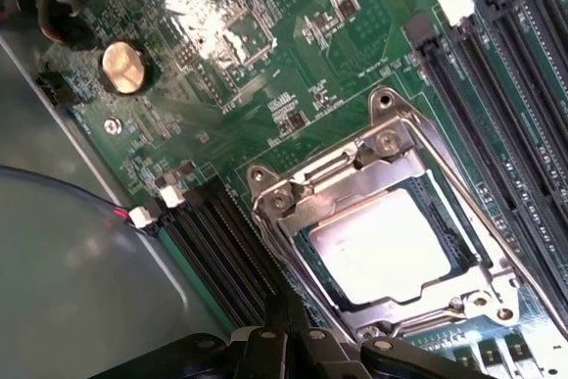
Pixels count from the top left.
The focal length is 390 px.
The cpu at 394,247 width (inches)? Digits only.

1.7

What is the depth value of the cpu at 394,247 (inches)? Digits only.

5.7

